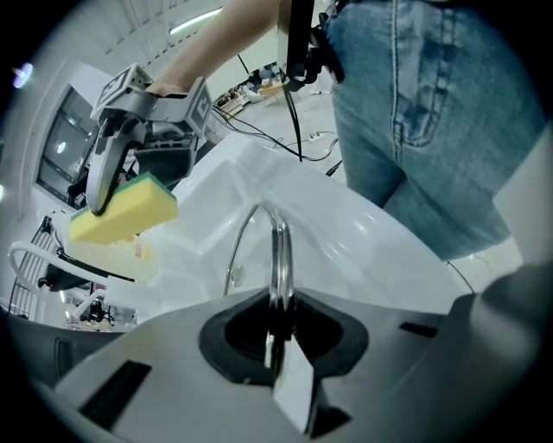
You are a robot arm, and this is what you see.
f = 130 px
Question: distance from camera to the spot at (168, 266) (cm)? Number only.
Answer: 25.8

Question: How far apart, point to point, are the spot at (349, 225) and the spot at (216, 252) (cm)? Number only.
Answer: 37.5

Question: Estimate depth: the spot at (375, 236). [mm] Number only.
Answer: 112

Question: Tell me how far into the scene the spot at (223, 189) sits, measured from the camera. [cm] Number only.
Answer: 33.6

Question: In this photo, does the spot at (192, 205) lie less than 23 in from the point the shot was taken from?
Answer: yes

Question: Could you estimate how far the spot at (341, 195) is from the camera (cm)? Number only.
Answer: 14.0

